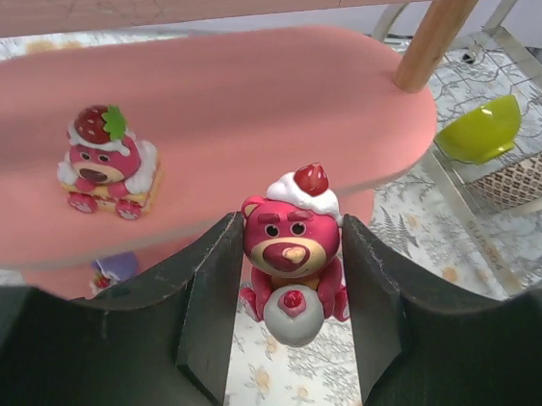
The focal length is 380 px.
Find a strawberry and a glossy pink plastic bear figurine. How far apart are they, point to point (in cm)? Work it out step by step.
Strawberry: pixel (310, 177), depth: about 13.9 cm
Glossy pink plastic bear figurine: pixel (291, 233), depth: about 13.4 cm
Difference in the image plane: about 2.1 cm
Depth difference = 13.9 - 13.4 = 0.5 cm
Distance = sqrt(difference in the image plane^2 + depth difference^2) = sqrt(2.1^2 + 0.5^2) = 2.2 cm
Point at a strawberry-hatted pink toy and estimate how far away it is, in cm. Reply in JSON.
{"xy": [109, 169], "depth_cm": 20.4}
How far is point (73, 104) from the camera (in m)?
0.270
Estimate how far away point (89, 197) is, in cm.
22.1
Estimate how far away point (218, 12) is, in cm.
11.9
